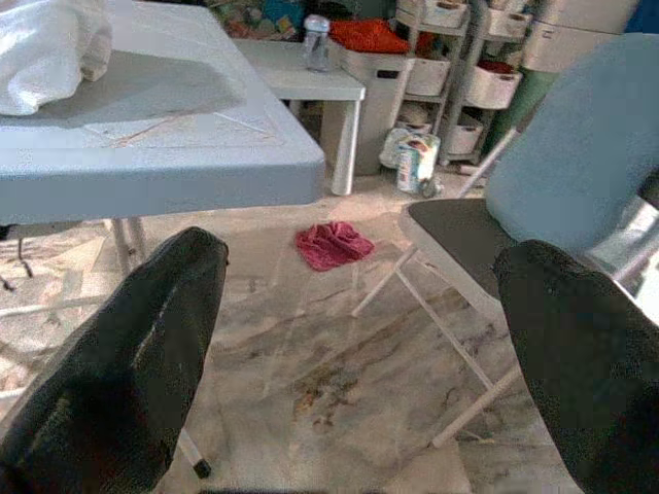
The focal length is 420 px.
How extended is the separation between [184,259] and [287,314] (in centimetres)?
115.5

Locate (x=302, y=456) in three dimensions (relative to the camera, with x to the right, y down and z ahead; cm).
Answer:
(-5.6, 45.6, 90.2)

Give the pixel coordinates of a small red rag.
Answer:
(332,245)

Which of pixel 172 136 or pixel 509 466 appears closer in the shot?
pixel 172 136

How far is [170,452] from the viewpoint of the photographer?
0.074m

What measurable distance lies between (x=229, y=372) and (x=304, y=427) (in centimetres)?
23.0

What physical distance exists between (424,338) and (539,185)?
1.750 ft

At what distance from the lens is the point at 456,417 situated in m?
1.026

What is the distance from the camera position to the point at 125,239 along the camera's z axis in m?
0.820

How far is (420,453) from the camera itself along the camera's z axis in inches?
37.02

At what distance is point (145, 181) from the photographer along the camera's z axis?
31.8 centimetres

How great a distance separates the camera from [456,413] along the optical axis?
1034 mm

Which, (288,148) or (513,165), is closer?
(288,148)

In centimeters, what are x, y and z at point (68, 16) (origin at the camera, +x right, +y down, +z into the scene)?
(-21.6, -19.0, 34.9)

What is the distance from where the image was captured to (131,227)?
0.842m

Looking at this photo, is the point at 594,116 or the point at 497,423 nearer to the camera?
the point at 594,116

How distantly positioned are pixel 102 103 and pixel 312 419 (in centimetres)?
80.4

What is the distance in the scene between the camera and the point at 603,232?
33.09 inches
